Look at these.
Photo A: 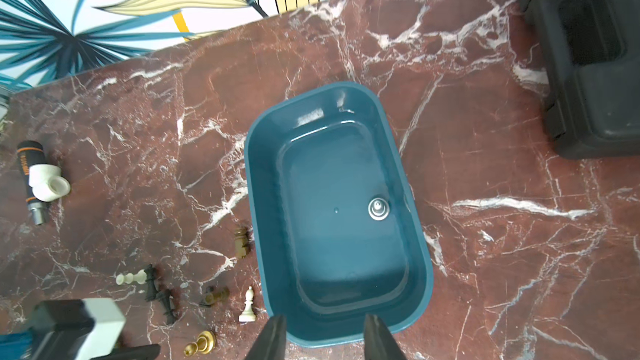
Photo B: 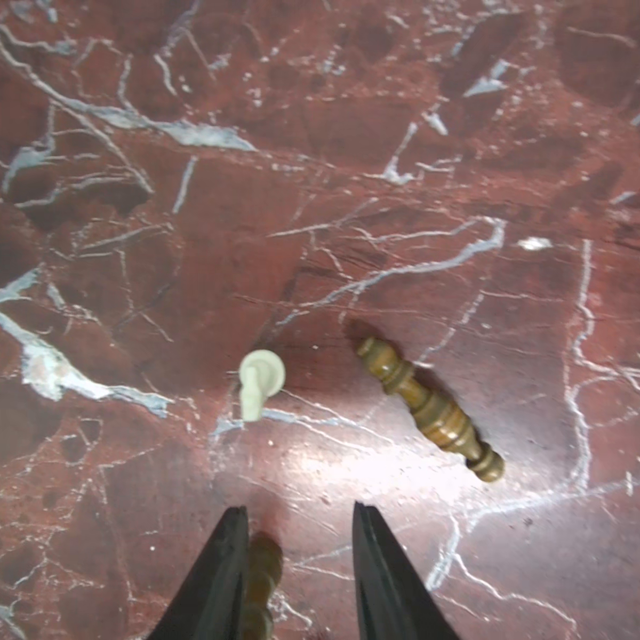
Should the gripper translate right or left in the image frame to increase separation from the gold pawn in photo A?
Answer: Right.
